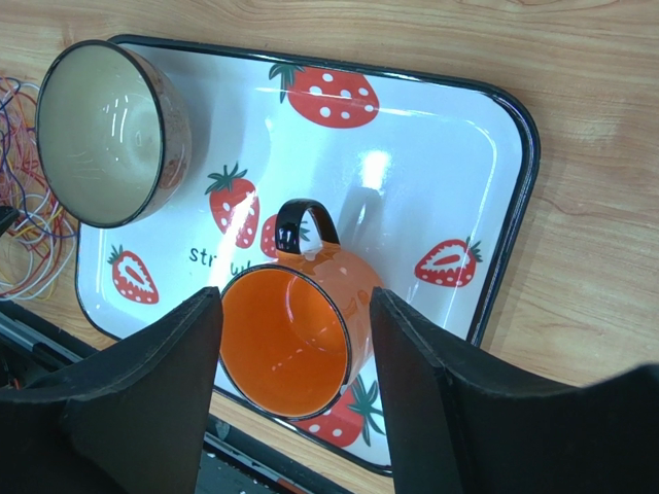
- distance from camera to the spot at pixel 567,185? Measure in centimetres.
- 25.8 cm
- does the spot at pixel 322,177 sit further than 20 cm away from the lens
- yes
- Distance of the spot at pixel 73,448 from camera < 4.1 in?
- yes
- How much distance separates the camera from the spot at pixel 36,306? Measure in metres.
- 0.469 m
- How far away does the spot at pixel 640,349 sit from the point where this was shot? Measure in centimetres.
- 25.8 cm
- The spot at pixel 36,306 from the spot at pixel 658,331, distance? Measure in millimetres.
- 550 mm
